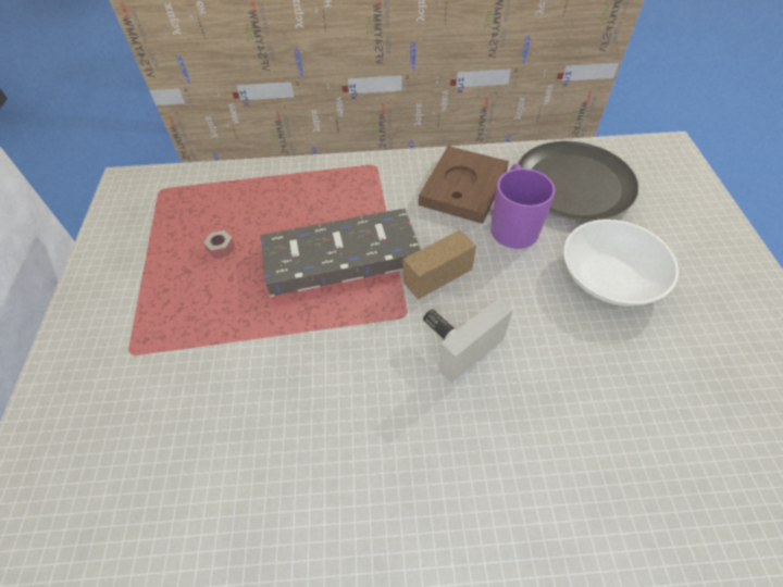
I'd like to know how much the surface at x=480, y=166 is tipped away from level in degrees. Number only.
1
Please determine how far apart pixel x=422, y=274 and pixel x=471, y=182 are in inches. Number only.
9
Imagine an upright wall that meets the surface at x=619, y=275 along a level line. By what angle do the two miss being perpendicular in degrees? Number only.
0
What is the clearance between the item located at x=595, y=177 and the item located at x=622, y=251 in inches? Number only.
1
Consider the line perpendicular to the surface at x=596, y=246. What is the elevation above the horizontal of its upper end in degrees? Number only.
59
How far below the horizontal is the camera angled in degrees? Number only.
53
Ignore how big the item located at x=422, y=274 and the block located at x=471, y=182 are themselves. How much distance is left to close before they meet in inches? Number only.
3
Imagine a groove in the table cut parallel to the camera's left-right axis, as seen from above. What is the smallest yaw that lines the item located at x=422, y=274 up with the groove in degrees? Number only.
33
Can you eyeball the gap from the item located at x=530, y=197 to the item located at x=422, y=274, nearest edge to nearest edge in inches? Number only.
2
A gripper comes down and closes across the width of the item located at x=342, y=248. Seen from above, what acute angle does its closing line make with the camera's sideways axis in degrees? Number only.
78
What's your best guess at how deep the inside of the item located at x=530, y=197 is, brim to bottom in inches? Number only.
3
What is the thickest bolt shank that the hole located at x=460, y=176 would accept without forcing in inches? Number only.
2
